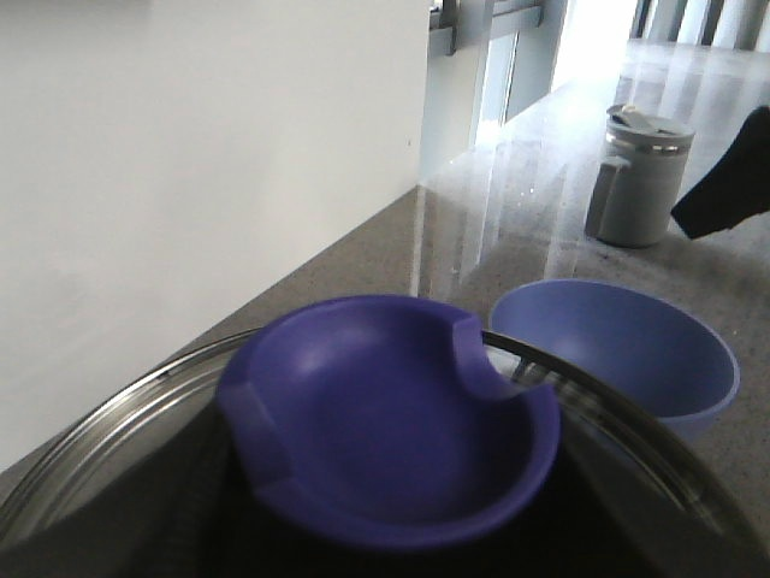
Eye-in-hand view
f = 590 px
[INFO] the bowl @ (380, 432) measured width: 2 in
